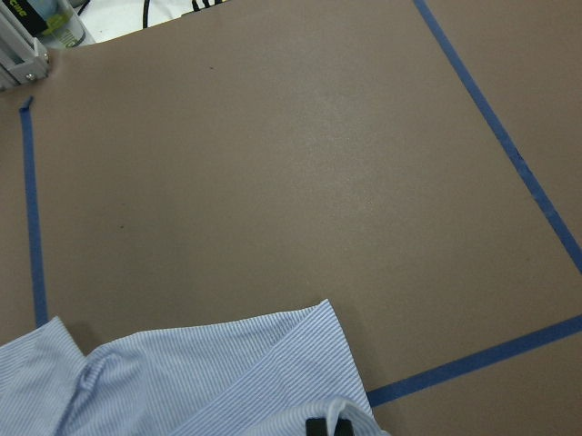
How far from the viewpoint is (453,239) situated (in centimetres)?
31.8

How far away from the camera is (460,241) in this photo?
1.039 ft

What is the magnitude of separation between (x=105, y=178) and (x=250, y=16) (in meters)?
0.218

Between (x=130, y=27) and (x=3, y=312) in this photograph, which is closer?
(x=3, y=312)

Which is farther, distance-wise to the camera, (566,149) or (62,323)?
(566,149)

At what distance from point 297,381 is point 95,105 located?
315 mm

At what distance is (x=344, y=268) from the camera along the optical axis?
0.317 metres

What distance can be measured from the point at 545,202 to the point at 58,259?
0.388 m

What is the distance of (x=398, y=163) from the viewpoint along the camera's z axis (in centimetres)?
34.8

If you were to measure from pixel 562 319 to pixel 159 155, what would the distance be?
339 mm

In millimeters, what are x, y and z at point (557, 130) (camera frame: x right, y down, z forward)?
(219, -71, 345)

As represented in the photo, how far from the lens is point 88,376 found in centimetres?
29.5

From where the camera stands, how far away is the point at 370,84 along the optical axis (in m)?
0.382

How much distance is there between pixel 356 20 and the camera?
0.413 metres

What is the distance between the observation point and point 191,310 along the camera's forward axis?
0.316 m

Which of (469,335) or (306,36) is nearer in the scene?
(469,335)

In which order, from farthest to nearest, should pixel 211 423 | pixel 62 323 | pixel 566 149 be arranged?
pixel 566 149
pixel 62 323
pixel 211 423

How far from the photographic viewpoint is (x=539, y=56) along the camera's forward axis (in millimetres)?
376

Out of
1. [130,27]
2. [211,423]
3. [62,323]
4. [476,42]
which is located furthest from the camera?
[130,27]

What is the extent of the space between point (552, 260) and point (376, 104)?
18.7cm

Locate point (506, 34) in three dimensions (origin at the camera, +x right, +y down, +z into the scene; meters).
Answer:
(0.198, -0.169, 0.388)

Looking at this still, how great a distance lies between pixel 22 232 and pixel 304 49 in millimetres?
301

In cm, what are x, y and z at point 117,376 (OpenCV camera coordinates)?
(-12.2, 11.2, 29.5)
